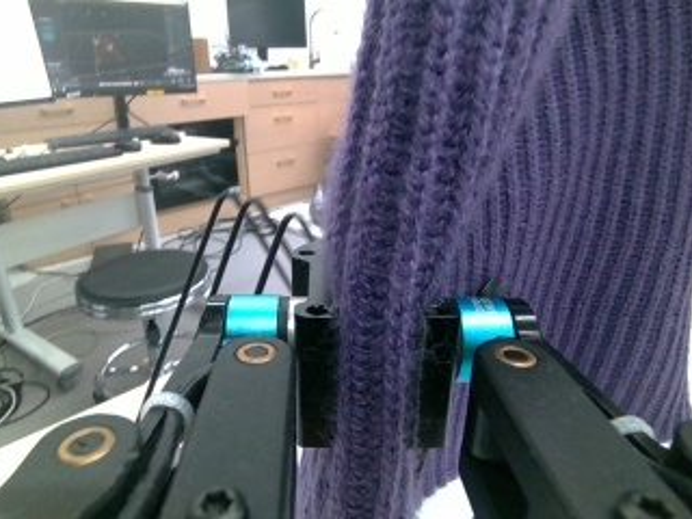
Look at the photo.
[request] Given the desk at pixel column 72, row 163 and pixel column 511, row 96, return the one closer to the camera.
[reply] pixel column 511, row 96
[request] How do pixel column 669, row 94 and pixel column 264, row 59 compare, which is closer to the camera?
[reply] pixel column 669, row 94
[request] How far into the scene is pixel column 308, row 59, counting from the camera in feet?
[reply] ~11.2 ft
